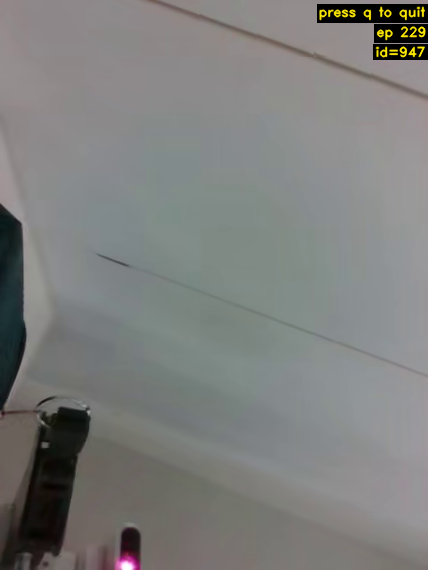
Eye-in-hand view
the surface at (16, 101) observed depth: 51.4 cm
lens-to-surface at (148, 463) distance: 141.6 cm
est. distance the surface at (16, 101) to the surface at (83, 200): 12.7 cm
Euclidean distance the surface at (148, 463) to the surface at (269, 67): 122.5 cm
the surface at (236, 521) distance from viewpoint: 138.0 cm
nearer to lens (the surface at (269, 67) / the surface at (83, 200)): The surface at (269, 67)
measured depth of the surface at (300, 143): 42.7 cm
